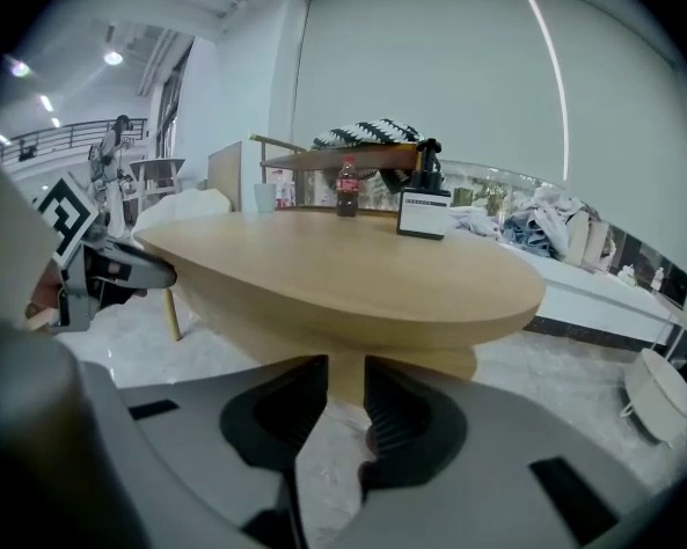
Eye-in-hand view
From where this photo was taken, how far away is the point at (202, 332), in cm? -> ~60.2 centimetres
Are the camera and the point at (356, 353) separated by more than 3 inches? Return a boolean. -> true
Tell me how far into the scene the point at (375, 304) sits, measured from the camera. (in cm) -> ~7.7 centimetres
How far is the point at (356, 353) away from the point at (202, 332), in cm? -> ~80.9 centimetres
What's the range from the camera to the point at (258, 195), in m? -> ~0.519 metres
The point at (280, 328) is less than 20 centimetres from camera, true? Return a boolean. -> true
